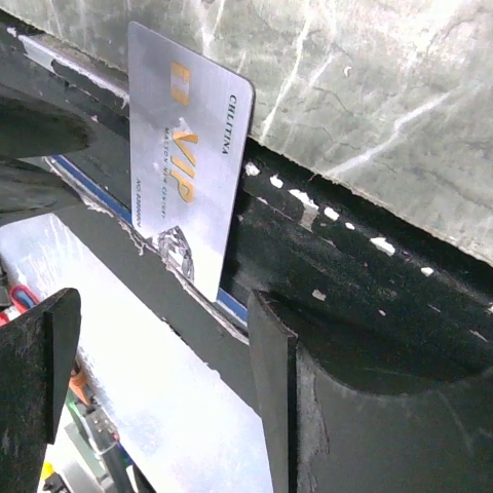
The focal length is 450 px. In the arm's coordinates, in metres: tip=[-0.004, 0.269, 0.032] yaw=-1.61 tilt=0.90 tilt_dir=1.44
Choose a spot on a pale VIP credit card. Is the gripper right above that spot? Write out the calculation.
Pale VIP credit card: at (190, 97)
Going straight down, the gripper lands at: (213, 269)
Error right in the picture ~ -0.017 m
Error up in the picture ~ 0.057 m
Picture right, in the arm's axes = (cos(yaw), sin(yaw)) = (cos(-1.61), sin(-1.61)) = (-0.039, -0.999)
Picture up, in the arm's axes = (-sin(yaw), cos(yaw)) = (0.999, -0.039)
Move = error right * picture right + error up * picture up = -0.017 * (-0.039, -0.999) + 0.057 * (0.999, -0.039) = (0.058, 0.015) m
New position = tip + move = (-0.004, 0.269) + (0.058, 0.015) = (0.054, 0.284) m
Distance to move = sqrt(0.058**2 + 0.015**2) = 0.060 m
Lined up (within 0.02 m)? 0.060 >= 0.02, so no
